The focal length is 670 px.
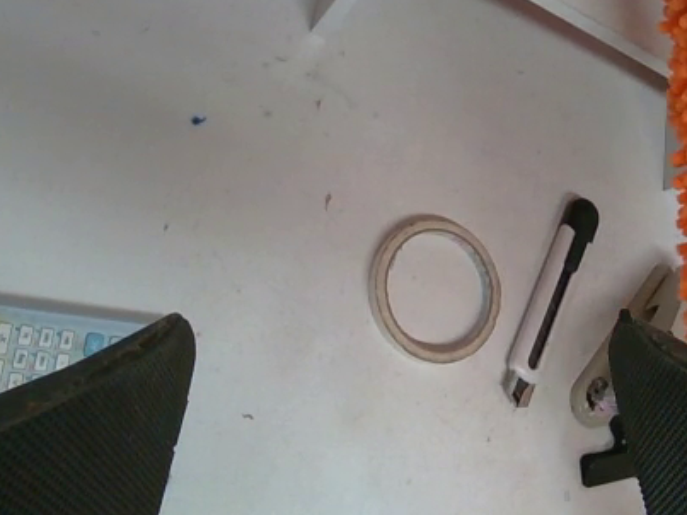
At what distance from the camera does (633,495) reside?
1.524 ft

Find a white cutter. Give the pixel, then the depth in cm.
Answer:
(551, 300), 45.3 cm

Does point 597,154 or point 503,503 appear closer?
point 503,503

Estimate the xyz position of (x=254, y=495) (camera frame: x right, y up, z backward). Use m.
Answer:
(-0.046, -0.126, -0.363)

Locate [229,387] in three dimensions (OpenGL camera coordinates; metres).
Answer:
(-0.061, -0.070, -0.368)

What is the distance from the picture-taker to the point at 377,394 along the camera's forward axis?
0.401 m

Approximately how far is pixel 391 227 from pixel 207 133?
125 mm

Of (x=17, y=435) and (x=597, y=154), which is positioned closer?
(x=17, y=435)

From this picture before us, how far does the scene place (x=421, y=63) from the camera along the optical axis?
46.1 cm

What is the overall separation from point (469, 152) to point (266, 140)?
146 mm

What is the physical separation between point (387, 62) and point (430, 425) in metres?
0.239

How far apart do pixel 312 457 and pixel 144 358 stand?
0.268 m

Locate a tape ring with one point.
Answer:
[435,287]

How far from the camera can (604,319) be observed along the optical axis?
48.3 centimetres

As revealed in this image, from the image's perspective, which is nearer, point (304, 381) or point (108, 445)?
point (108, 445)

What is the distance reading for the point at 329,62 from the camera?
43.1 centimetres

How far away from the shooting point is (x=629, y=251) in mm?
507

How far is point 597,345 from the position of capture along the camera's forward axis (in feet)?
1.563

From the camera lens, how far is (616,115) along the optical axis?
0.531m
